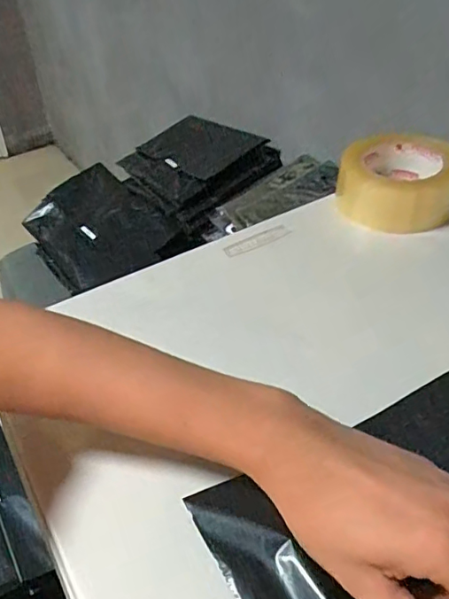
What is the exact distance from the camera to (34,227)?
1.04m

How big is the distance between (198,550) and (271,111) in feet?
5.29

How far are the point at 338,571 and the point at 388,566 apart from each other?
0.02m

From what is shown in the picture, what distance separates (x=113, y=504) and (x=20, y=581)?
0.51 metres

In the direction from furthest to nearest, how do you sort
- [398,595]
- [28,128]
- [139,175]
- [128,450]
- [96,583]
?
[28,128] > [139,175] > [128,450] > [96,583] > [398,595]

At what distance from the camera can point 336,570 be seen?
0.25 meters

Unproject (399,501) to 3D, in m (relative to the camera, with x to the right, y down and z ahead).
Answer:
(0.082, 0.096, 0.255)

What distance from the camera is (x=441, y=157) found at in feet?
1.99

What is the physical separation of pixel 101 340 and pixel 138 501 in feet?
0.38

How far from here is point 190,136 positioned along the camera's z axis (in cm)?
110.7

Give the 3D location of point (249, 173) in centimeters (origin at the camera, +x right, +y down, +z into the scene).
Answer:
(3.9, -22.4, 99.1)

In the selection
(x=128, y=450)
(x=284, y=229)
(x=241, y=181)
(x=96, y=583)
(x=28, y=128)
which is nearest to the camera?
(x=96, y=583)

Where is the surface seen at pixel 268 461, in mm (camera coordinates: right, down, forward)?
(22, 83, 270)

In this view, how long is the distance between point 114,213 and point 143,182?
3.63 inches

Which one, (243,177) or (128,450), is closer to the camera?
(128,450)

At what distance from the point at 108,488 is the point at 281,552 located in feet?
0.39

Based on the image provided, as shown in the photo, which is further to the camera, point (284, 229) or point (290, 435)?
point (284, 229)

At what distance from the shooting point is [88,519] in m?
0.33

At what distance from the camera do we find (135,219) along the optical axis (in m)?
1.00

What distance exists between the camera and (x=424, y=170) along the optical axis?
0.62 metres

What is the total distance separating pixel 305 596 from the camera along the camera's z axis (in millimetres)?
290

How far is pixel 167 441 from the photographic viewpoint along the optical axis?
0.29 meters

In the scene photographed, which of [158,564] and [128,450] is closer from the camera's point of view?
[158,564]
